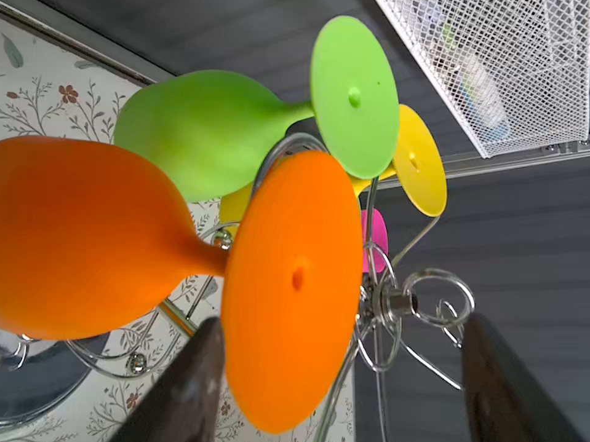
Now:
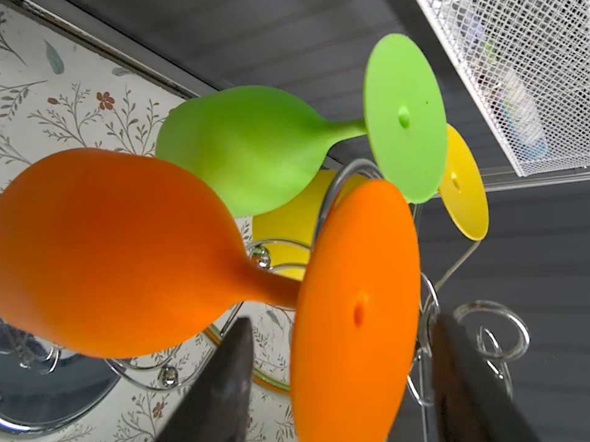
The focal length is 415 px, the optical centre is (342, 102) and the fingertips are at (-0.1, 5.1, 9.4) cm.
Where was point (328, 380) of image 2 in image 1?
[265, 341]
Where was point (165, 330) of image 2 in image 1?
[115, 308]
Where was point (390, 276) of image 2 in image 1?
[331, 243]
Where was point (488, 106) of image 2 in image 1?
[445, 88]
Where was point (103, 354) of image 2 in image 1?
[53, 335]
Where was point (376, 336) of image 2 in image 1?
[317, 299]
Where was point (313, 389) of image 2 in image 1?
[248, 350]
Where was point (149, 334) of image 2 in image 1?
[100, 312]
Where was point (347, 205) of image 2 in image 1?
[280, 174]
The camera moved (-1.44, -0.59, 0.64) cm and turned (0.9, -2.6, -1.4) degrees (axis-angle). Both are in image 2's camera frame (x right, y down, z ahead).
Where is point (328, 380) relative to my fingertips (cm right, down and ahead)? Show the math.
Match in image 1: (265, 341)
Lens distortion: small
With the camera's turn undone = (265, 341) rotated by (-0.9, 2.6, 1.4) degrees = (278, 346)
Disparity in x = 278 − 328 = -50 px
Pixels from centre = 278 − 342 = -64 px
Depth = (focal length × move right − pixels from centre × move ahead) ÷ disparity = (415 × (-1.44) − (-64) × 0.64) ÷ (-50) = (-597.6 − (-40.96)) ÷ (-50) = -556.64 ÷ (-50) = 11.1 cm
Right of the camera ≈ -0.4 cm
Down from the camera ≈ 7.0 cm
Offset = (right, down, depth) − fingertips = (-0.4, 7.0, 11.1) − (-0.1, 5.1, 9.4) = (-0.3, 1.9, 1.7) cm
Would the fingertips close on that exact spot? no
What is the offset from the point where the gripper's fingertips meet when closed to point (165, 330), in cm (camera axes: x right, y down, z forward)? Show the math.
Match in image 1: (115, 308)
Lens distortion: small
With the camera's turn undone = (115, 308) rotated by (-0.9, 2.6, 1.4) degrees = (132, 306)
Disparity in x = 132 − 165 = -33 px
Pixels from centre = 132 − 342 = -210 px
Depth = (focal length × move right − pixels from centre × move ahead) ÷ disparity = (415 × (-1.44) − (-210) × 0.64) ÷ (-33) = (-597.6 − (-134.4)) ÷ (-33) = -463.2 ÷ (-33) = 14.0 cm
Right of the camera ≈ -6.0 cm
Down from the camera ≈ 7.2 cm
Offset = (right, down, depth) − fingertips = (-6.0, 7.2, 14.0) − (-0.1, 5.1, 9.4) = (-5.9, 2.1, 4.6) cm
Would the fingertips close on that exact spot? no
